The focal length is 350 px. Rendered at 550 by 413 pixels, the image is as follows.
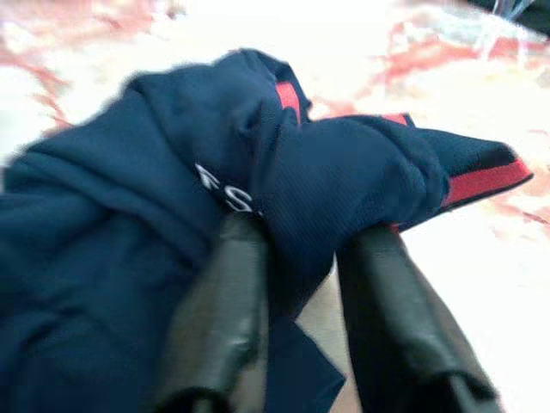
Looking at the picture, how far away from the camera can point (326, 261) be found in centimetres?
7.3

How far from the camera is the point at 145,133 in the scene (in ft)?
0.419

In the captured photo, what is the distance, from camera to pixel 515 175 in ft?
0.306

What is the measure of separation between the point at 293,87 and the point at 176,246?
0.111 meters

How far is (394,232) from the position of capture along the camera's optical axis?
2.76 inches

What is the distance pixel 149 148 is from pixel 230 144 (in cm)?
3.5

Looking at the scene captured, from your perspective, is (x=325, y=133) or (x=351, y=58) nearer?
(x=325, y=133)

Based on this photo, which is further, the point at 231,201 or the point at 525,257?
the point at 525,257

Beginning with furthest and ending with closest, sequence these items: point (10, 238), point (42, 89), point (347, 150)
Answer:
point (42, 89) > point (10, 238) > point (347, 150)

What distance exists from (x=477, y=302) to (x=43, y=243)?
186 millimetres

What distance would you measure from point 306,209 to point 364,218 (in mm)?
12

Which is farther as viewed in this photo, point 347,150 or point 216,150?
point 216,150

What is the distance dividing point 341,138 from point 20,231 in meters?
0.104

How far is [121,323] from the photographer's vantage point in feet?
0.347

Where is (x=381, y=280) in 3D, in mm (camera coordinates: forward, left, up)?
(63, -19, -14)

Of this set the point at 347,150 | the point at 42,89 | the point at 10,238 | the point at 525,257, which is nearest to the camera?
the point at 347,150

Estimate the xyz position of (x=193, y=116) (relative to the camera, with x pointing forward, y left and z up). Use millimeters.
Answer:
(123, 30, 31)

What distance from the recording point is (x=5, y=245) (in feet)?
0.356

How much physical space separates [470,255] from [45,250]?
0.194 m

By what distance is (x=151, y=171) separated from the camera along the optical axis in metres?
0.119

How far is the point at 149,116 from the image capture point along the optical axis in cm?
13.2

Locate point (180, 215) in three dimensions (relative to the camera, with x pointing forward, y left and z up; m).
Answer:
(0.115, 0.032, -0.003)

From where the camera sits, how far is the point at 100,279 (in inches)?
4.37
